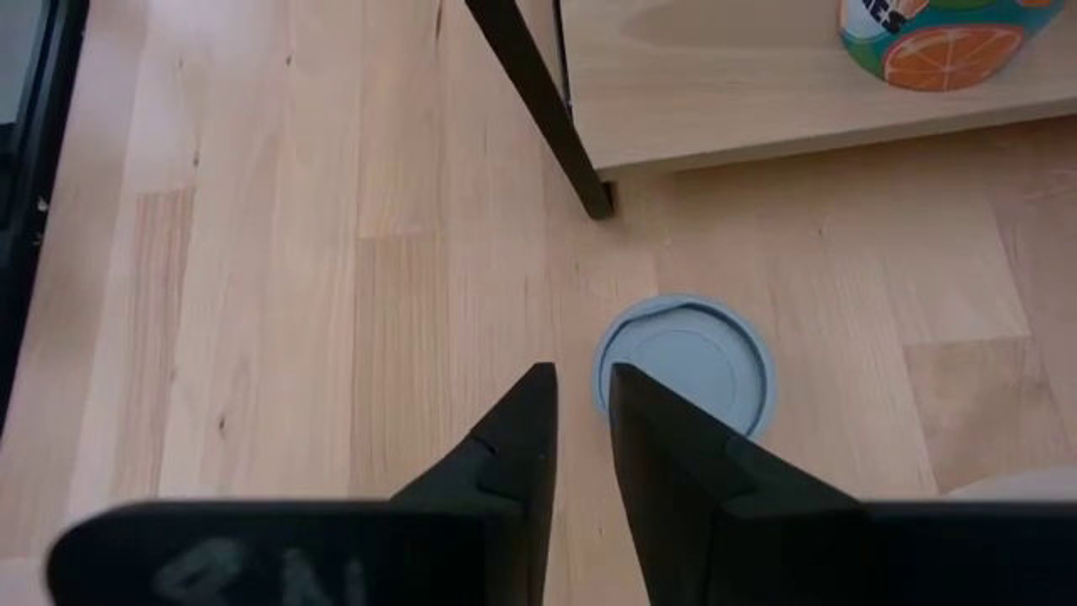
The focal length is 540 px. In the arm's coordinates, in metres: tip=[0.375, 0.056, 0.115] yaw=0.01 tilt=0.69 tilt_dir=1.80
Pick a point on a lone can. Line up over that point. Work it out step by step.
Lone can: at (953, 37)
Spot straight below the gripper: (615, 437)
Offset right in the image ≈ 0.118 m
Offset up in the image ≈ 0.121 m
Image right, in the arm's axes = (cos(yaw), sin(yaw)) = (cos(0.01), sin(0.01)) = (1.000, 0.010)
Image up, in the arm's axes = (-sin(yaw), cos(yaw)) = (-0.010, 1.000)
Move = offset right · image right + offset up · image up = 0.118 · (1.000, 0.010) + 0.121 · (-0.010, 1.000) = (0.117, 0.122) m
Target = tip + move = (0.375, 0.056) + (0.117, 0.122) = (0.492, 0.178) m
Length of the move = √(0.117² + 0.122²) = 0.169 m
Lined up before the move (within 0.02 m)? 0.169 ≥ 0.02, so no
